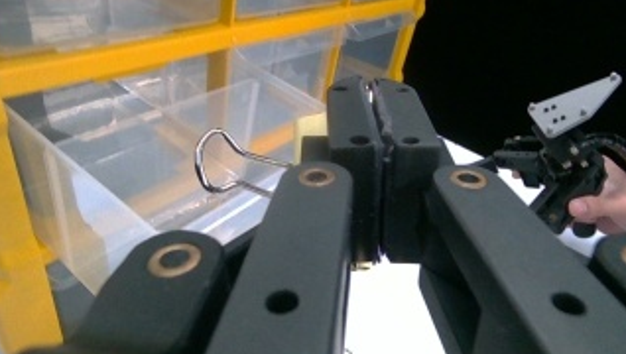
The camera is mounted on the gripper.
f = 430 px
Q1. The spot at (579, 124) vs the spot at (6, 58): is the first one nearer the camera? Reply YES or NO.
A1. NO

Q2. Depth of the spot at (438, 46) from the viewer? Roughly is fine.
A2. Approximately 42 inches

Q3. Which one is deeper in the image, the spot at (40, 262) or the spot at (333, 16)?
A3. The spot at (333, 16)

Q4. What's the depth to the spot at (292, 115)? Roughly is fine.
A4. Approximately 9 inches

Q5. camera to the spot at (518, 256) distance pls
Roughly is fine.
A5. Approximately 2 inches

Q6. Estimate the distance that separates the spot at (579, 124) and the spot at (438, 46). Roughly is fine.
A6. Approximately 29 inches

